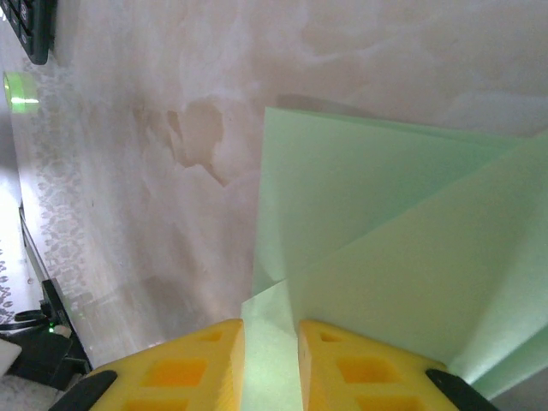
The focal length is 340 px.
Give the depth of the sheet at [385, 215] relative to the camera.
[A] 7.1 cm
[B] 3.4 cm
[A] 7.1 cm
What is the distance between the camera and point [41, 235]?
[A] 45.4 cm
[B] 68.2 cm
[A] 45.4 cm
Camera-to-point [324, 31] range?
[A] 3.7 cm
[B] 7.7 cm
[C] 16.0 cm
[B] 7.7 cm
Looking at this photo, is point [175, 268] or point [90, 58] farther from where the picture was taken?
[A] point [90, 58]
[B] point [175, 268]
[A] point [90, 58]
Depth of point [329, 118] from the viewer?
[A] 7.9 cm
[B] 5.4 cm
[A] 7.9 cm
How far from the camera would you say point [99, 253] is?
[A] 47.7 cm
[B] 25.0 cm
[B] 25.0 cm
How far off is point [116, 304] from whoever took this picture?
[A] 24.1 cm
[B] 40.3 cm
[A] 24.1 cm
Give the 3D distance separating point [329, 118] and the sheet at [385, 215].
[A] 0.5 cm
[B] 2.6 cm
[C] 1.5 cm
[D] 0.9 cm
[B] 2.6 cm
